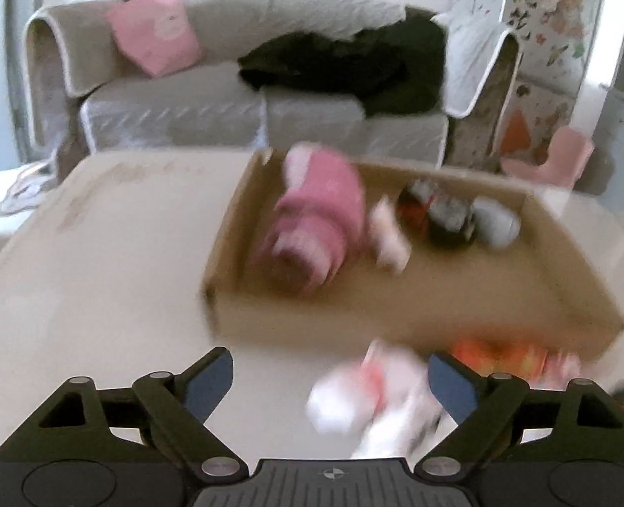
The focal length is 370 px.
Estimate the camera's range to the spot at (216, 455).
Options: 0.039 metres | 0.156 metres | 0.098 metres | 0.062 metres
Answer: 0.062 metres
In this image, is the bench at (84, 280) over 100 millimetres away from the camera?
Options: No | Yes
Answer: Yes
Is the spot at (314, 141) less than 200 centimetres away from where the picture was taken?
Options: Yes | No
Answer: Yes
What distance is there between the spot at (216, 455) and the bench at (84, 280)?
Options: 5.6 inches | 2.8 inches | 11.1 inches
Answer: 11.1 inches
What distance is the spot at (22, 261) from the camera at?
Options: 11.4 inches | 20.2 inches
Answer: 11.4 inches
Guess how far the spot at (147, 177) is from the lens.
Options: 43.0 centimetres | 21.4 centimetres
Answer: 43.0 centimetres
